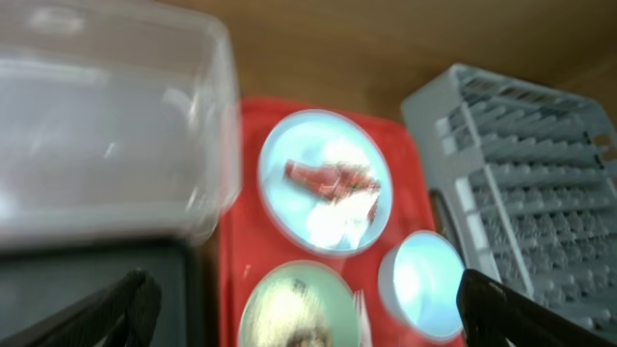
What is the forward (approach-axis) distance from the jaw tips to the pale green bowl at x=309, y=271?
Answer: 17.3 centimetres
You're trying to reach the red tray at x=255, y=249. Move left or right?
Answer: left
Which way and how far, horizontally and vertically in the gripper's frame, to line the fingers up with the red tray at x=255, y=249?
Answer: left 5.6 centimetres, then down 14.6 centimetres
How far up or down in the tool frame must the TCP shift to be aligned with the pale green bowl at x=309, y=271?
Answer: down 15.7 centimetres
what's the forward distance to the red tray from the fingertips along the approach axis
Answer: 19.3 centimetres
